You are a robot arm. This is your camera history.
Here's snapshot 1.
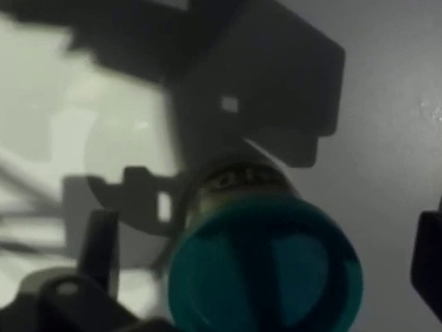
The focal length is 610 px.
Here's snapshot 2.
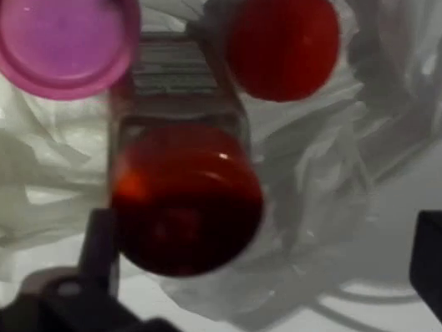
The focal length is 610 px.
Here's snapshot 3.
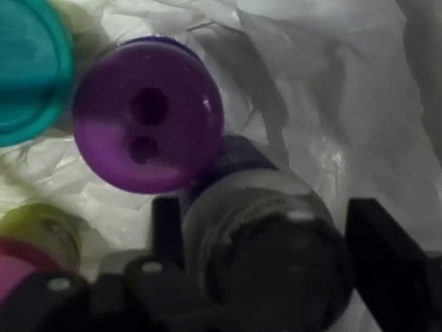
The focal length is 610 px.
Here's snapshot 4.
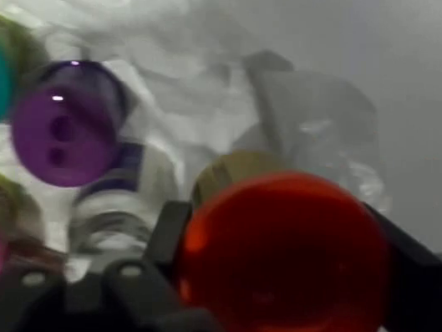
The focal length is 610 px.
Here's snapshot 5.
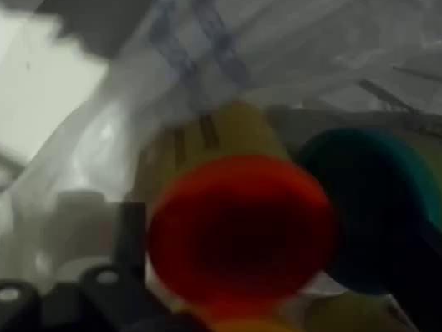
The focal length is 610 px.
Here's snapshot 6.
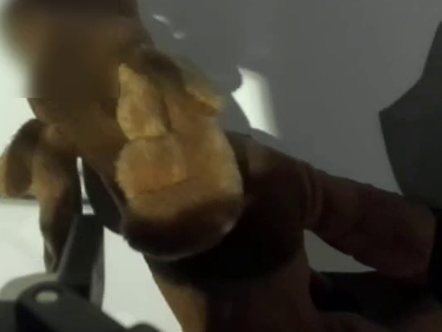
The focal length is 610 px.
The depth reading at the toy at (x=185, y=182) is 7 inches.
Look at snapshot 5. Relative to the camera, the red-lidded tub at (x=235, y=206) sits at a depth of 6 inches.
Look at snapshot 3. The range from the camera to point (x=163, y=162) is 7 inches.
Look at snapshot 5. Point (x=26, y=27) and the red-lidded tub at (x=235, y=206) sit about 4 inches from each other.
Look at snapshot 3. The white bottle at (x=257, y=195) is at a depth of 6 inches.
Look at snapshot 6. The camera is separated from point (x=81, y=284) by 5 inches.
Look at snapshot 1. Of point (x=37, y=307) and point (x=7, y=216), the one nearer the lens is point (x=37, y=307).
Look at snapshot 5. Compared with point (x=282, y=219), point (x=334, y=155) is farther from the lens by 1 inch.
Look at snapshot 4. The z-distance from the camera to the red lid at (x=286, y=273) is 6 inches.
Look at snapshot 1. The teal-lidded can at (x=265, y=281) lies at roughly 7 inches from the camera.
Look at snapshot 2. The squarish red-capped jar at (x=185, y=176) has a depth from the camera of 6 inches.
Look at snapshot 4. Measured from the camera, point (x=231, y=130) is 11 inches away.
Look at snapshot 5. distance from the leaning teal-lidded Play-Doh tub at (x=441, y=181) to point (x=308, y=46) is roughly 2 inches
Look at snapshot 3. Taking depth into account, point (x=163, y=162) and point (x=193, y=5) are 2 inches apart.
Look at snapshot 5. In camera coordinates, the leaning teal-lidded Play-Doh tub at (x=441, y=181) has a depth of 7 inches.
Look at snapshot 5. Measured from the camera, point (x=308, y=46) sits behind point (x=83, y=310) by 2 inches.
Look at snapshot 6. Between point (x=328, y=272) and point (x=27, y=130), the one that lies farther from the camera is point (x=328, y=272).
